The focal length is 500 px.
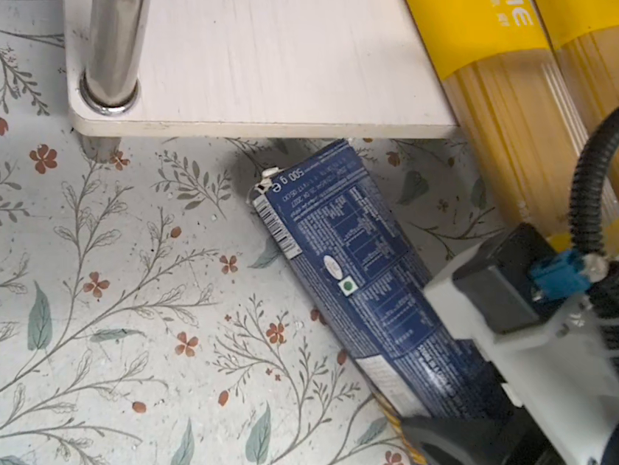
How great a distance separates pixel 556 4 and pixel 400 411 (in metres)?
0.289

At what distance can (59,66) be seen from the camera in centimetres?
29.5

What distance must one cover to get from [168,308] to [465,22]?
0.805ft

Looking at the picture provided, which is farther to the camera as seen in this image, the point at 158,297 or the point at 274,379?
the point at 274,379

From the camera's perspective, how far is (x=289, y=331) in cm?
32.0

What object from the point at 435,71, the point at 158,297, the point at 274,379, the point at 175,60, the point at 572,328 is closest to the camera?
the point at 572,328

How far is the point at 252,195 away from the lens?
0.334m

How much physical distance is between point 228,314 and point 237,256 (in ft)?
0.116

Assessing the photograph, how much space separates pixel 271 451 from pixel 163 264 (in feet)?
0.395

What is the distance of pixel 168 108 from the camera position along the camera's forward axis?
252 mm

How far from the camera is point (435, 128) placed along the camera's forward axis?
0.339m

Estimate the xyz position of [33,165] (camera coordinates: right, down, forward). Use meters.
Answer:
(-0.166, -0.037, 0.271)

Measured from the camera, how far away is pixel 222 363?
11.58 inches

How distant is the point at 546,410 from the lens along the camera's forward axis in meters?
0.239

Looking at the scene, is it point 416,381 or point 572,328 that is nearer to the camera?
point 572,328

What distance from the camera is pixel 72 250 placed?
10.60 inches

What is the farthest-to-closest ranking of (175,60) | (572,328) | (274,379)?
(274,379) > (175,60) > (572,328)

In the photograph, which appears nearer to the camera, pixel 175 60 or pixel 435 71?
pixel 175 60

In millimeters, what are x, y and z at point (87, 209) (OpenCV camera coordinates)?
(-134, -13, 279)

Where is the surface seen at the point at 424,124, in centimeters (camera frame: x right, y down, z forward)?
(6.6, -6.2, 33.0)

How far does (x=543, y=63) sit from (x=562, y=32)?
64 millimetres

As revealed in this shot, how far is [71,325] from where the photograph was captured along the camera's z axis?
0.259 m

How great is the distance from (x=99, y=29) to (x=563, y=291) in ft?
0.715
